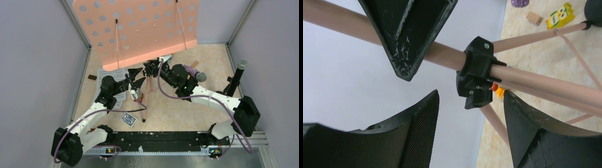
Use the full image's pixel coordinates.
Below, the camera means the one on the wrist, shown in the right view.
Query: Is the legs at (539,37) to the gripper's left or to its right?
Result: Right
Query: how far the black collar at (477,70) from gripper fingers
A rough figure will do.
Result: 2 cm
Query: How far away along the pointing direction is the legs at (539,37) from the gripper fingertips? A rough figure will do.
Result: 11 cm
